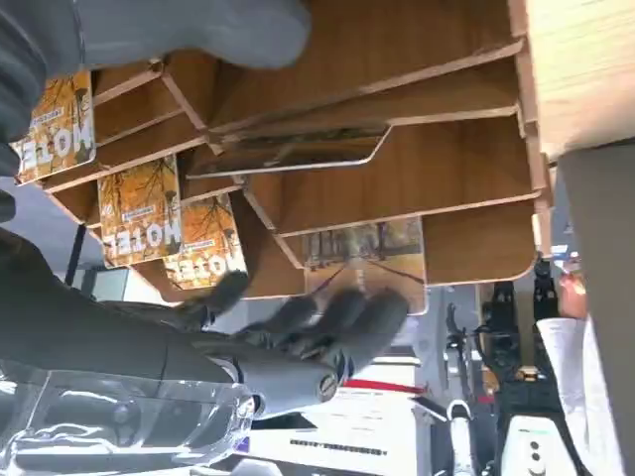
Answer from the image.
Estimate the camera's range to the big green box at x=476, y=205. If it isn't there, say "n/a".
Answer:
n/a
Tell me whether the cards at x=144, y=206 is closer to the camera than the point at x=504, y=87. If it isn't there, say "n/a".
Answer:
nope
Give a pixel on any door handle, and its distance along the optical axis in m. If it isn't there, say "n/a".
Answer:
n/a
